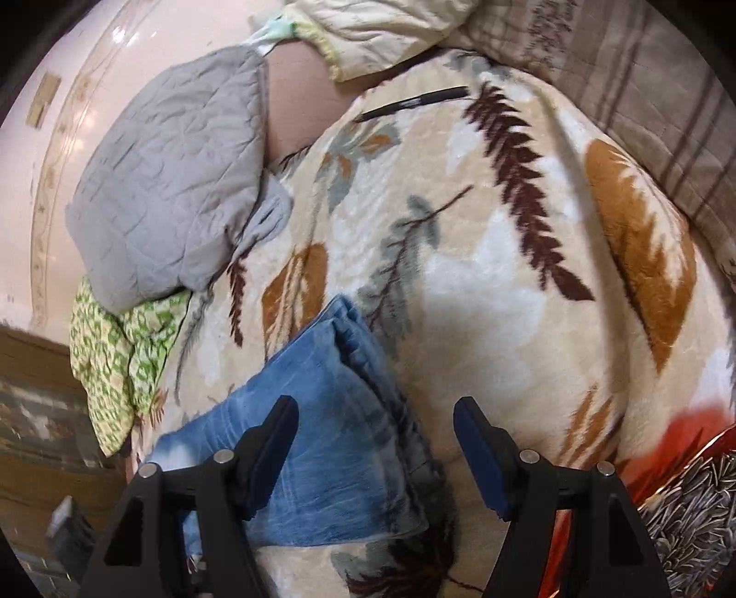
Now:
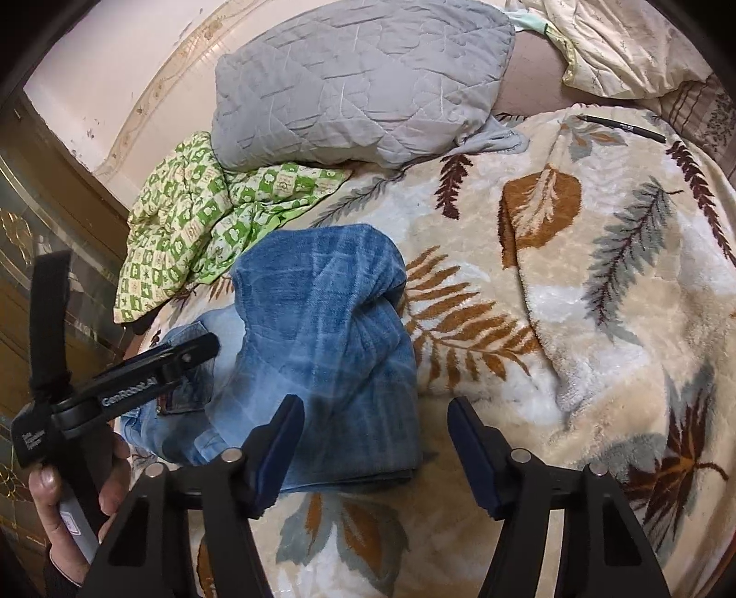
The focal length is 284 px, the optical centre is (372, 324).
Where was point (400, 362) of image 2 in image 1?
hidden
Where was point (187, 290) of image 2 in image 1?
[139, 417]
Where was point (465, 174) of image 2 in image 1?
[244, 283]
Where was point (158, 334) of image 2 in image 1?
[137, 455]
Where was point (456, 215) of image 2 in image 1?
[241, 342]
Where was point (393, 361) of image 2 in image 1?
hidden
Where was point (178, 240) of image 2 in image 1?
[112, 390]
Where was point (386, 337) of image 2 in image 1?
hidden
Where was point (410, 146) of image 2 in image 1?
[198, 274]
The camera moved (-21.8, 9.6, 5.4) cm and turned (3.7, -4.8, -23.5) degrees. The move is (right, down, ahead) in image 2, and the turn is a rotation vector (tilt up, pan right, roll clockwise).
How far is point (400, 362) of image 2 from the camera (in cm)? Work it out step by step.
In image 1: hidden, so can't triangulate
Depth by eye ≈ 17.8 cm
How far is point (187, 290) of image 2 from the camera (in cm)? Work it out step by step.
In image 1: (139, 417)
Lens distortion: too large to triangulate
Depth by eye ≈ 50.5 cm
